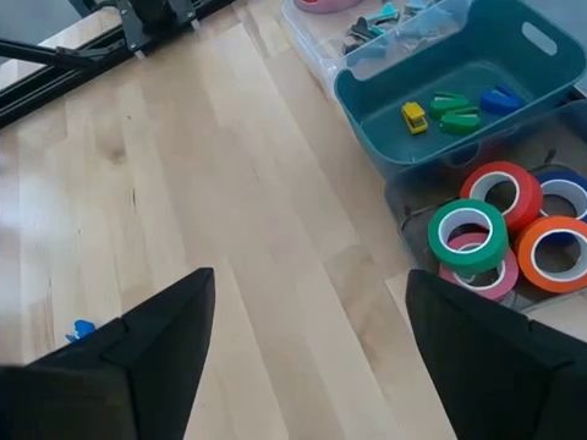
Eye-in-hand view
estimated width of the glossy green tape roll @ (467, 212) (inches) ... 2
